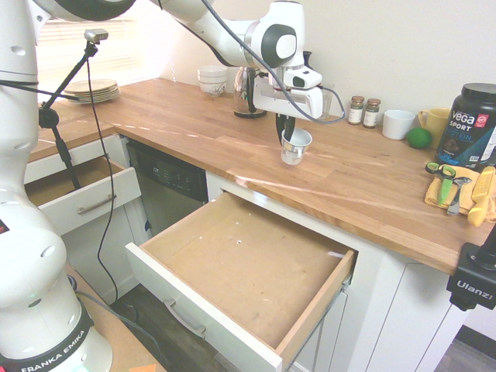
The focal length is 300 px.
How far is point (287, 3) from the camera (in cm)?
63.5
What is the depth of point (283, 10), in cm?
63.3
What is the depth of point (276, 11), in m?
0.63
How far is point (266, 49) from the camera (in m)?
0.61
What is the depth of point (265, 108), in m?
0.82
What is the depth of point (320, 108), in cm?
73.0
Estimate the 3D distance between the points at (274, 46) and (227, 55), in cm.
11.9
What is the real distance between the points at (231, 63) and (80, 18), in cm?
38.9
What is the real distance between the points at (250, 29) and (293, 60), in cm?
13.1
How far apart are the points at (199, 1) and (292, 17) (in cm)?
26.9
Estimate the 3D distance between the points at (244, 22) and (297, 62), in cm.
15.0
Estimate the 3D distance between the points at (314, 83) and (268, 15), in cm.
17.4
